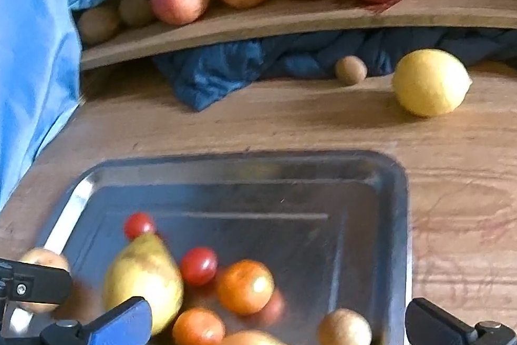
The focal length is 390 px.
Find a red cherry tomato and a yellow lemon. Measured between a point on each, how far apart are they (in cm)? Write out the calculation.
Red cherry tomato: at (199, 265), depth ≈ 25.2 cm
Yellow lemon: at (432, 82), depth ≈ 27.6 cm
Gap across the image ≈ 21.7 cm
Depth gap = 27.6 − 25.2 = 2.4 cm
Straight-line distance = √(gap across the image² + depth gap²) = √(21.7² + 2.4²) = 21.8 cm
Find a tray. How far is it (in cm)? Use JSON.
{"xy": [324, 220], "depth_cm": 27.6}
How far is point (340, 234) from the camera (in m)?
0.266
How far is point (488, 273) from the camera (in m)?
0.221
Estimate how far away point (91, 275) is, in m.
0.299
